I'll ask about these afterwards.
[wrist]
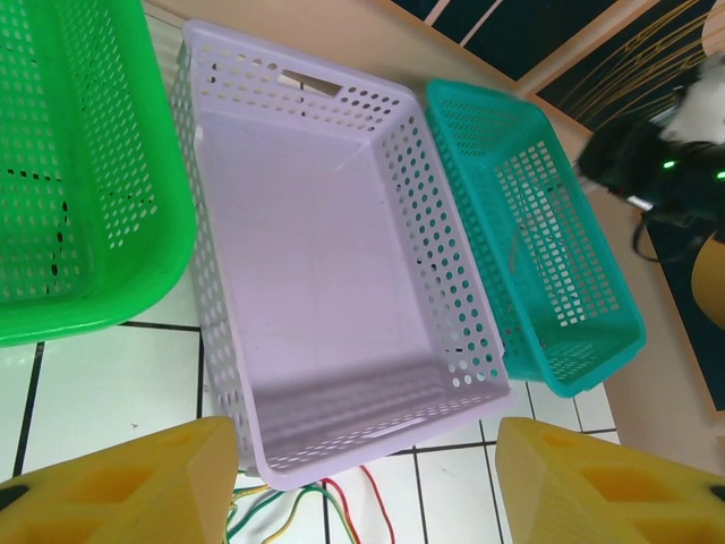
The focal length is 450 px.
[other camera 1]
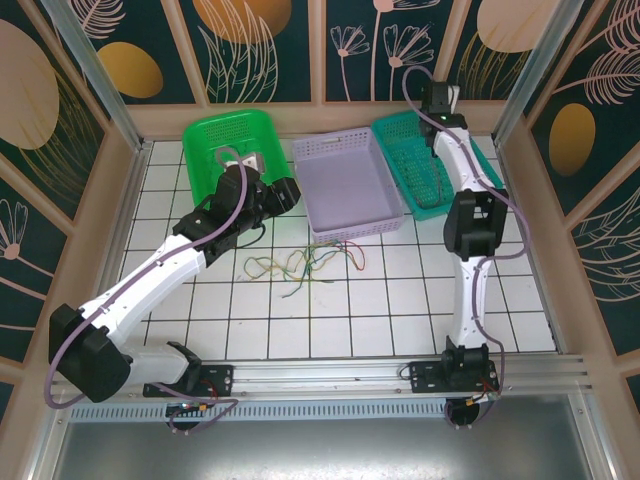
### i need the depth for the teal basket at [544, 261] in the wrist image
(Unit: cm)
63.5

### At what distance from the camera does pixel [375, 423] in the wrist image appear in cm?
38.6

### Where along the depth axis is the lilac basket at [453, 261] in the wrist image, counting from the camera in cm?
44.8

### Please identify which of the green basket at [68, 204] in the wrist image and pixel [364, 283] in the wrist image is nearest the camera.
green basket at [68, 204] in the wrist image

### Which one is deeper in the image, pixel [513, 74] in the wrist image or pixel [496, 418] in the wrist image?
pixel [513, 74] in the wrist image

